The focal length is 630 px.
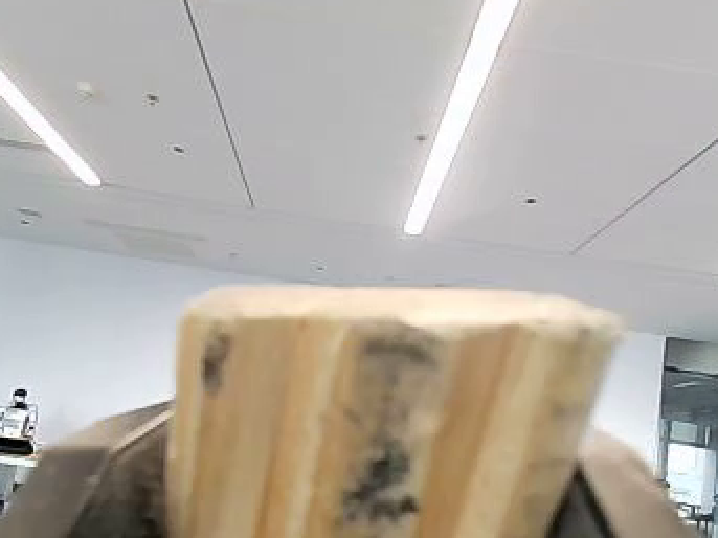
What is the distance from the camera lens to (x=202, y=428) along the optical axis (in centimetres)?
6.4

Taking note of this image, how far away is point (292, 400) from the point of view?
0.062m

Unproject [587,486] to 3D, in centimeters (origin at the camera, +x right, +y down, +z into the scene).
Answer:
(2.4, 2.3, 6.6)

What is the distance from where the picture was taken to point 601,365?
6.5cm

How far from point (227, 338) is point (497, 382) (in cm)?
2.7

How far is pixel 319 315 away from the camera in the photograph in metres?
0.061

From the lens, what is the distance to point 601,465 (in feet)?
0.225

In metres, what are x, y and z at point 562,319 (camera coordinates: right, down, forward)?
(0.020, 0.005, 0.064)

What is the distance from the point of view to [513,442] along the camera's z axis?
0.211 ft

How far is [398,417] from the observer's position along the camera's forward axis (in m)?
0.062

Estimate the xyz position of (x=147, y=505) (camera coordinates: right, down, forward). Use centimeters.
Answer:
(-2.4, 2.6, 6.7)

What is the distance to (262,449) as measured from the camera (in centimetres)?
6.3

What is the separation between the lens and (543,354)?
0.208ft
